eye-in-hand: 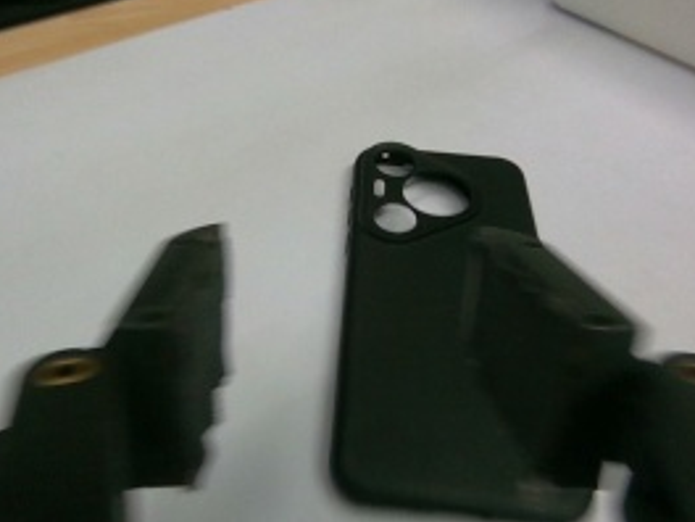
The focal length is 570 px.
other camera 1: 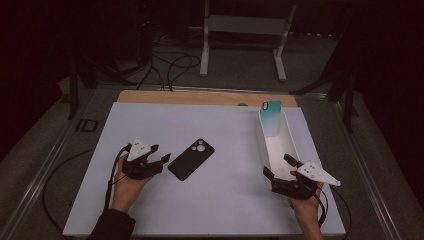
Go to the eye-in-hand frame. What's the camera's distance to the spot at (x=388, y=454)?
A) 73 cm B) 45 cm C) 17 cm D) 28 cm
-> C)
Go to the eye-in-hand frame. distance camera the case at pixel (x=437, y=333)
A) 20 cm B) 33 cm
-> A)
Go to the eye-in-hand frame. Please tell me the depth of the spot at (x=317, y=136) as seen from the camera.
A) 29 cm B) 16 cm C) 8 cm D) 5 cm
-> A)
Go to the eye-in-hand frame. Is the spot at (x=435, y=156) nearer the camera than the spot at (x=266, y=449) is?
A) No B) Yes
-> A)
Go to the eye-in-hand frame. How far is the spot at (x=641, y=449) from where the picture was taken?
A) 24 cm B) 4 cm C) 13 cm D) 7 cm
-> D)
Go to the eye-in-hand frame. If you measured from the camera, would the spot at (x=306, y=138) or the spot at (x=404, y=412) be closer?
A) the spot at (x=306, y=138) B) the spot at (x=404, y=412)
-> B)
